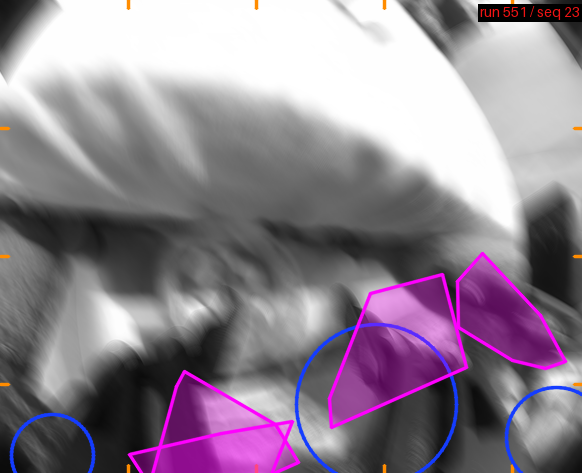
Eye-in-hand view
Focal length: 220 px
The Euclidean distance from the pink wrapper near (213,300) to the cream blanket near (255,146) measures 402 millimeters.
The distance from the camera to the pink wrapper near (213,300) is 429 millimeters.
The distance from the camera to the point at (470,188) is 165 millimeters.
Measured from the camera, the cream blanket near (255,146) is 89 millimeters away.
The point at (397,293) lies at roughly 728 millimeters from the camera.
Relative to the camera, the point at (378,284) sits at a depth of 686 millimeters.
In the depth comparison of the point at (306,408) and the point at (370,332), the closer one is the point at (370,332).
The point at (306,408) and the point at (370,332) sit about 285 millimeters from each other.
